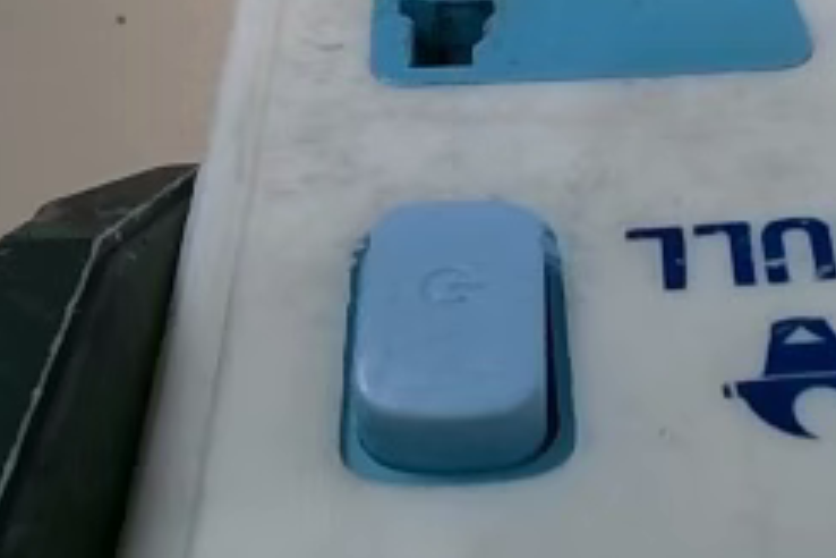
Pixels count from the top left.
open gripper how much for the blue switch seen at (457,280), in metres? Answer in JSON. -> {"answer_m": 0.010}
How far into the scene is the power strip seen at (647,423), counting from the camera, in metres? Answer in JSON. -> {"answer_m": 0.067}
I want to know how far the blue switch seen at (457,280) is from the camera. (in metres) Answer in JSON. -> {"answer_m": 0.071}
